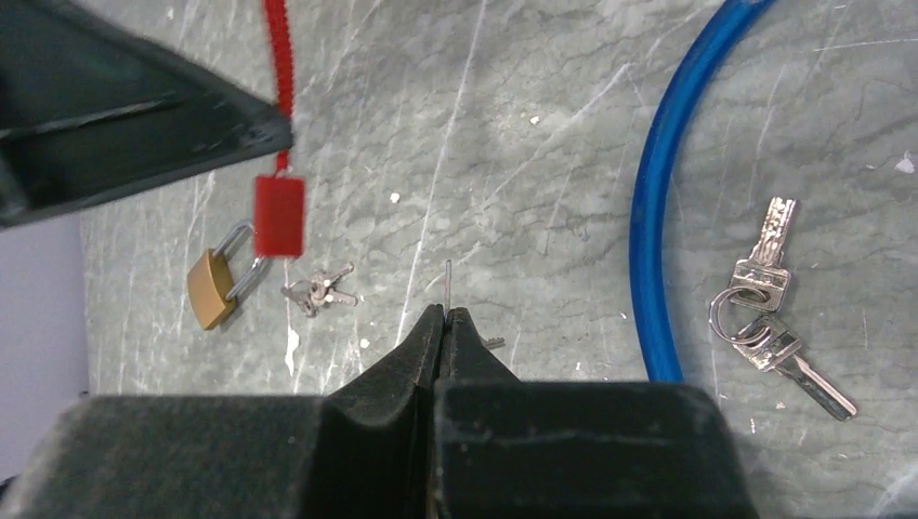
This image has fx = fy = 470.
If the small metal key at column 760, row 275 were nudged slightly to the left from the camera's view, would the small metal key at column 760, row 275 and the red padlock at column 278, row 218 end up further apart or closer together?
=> Closer together
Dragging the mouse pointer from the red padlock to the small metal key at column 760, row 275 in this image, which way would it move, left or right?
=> Right
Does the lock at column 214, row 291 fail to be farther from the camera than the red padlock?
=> No
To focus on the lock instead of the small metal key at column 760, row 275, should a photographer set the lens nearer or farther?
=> Farther
